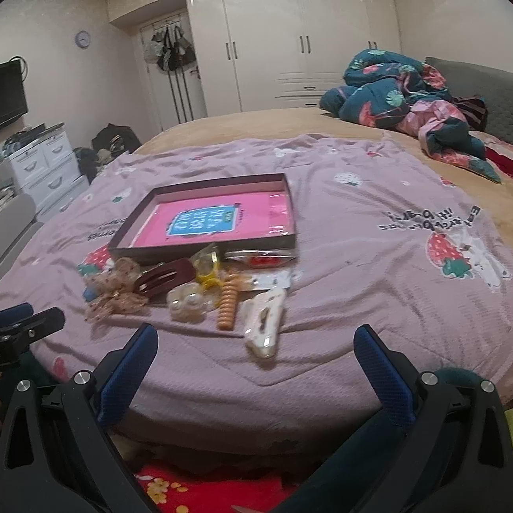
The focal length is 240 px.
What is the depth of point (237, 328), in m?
0.258
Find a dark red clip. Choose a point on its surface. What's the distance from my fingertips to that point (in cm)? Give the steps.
Where the fingertips would meet: pixel (257, 326), depth ≈ 12.9 cm
Dark red clip: pixel (160, 280), depth ≈ 29.3 cm
Ahead = object depth − fingertip depth = 29.3 − 12.9 = 16.4 cm
Right of the fingertips ≈ -12.3 cm
Down from the fingertips ≈ -1.0 cm
Straight-line distance = √(ahead² + right² + down²) = √(16.4² + (-12.3)² + (-1.0)²) = 20.5 cm
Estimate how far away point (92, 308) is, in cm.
26.4
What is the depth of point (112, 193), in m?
0.607
